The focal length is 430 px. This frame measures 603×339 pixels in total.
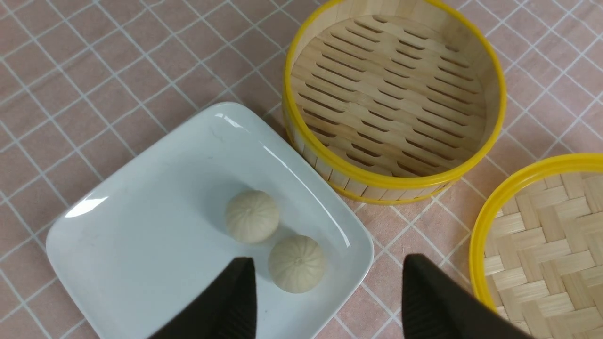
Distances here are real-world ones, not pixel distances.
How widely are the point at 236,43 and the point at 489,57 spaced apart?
11.15 inches

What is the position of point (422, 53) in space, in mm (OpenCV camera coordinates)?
(127, -141, 488)

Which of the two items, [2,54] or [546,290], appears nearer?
[546,290]

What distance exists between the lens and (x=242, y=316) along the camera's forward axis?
0.100 m

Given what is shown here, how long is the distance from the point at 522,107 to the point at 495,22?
0.403 ft

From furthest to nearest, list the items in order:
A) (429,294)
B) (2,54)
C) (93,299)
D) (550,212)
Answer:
(2,54)
(550,212)
(93,299)
(429,294)

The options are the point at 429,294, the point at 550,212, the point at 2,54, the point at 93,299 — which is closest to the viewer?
the point at 429,294

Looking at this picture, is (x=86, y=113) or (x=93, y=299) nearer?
(x=93, y=299)

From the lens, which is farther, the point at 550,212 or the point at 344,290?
the point at 550,212

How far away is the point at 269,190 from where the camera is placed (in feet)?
1.456

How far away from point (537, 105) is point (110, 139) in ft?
1.584

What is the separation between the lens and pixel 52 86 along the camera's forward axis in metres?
0.473

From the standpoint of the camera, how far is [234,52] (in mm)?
504

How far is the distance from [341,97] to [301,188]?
11.0 cm

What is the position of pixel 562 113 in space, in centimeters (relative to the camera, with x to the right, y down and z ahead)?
(29.5, -7.5, 50.3)

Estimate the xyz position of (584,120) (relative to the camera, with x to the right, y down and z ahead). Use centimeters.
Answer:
(32.0, -6.6, 50.1)

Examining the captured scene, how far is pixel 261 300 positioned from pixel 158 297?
96mm

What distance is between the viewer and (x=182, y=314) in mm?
86

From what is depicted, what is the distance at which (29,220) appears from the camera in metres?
0.421

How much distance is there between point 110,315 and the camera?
0.394m

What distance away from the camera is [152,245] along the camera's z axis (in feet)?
1.374

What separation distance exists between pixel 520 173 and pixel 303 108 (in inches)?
9.19

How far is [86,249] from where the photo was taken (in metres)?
0.412
